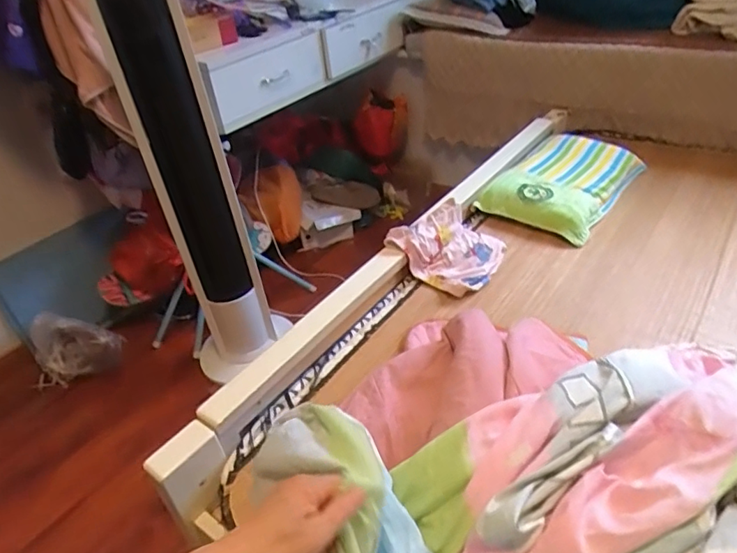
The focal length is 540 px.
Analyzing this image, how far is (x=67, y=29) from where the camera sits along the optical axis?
1.24 meters

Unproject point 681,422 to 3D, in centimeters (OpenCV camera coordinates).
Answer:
(36.7, 17.1, 62.4)

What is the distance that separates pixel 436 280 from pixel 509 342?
0.958ft

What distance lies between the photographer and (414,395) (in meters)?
0.85

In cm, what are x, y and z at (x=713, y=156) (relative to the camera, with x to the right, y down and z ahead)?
(95.9, -33.3, 147.5)

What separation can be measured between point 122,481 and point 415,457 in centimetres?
93.0

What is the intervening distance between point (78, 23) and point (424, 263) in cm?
93.5

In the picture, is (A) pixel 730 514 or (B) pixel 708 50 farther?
(B) pixel 708 50

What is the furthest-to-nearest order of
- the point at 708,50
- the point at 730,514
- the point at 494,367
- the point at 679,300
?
the point at 708,50, the point at 679,300, the point at 494,367, the point at 730,514

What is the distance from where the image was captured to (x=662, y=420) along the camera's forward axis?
2.073 ft

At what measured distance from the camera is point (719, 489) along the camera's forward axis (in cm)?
55.9

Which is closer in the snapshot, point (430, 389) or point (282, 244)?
point (430, 389)

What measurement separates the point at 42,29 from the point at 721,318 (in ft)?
5.04

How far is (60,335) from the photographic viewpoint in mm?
1549

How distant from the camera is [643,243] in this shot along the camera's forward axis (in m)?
1.18

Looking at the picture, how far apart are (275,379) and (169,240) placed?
0.88 meters

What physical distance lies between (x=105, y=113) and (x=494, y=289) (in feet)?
3.36

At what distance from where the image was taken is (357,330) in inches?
40.67

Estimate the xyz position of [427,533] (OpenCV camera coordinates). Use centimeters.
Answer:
(7.1, 31.0, 65.0)

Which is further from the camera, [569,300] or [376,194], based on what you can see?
[376,194]

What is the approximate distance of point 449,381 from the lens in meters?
0.81

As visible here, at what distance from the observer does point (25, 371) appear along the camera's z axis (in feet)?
5.19

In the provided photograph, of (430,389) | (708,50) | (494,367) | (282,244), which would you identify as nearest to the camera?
(494,367)
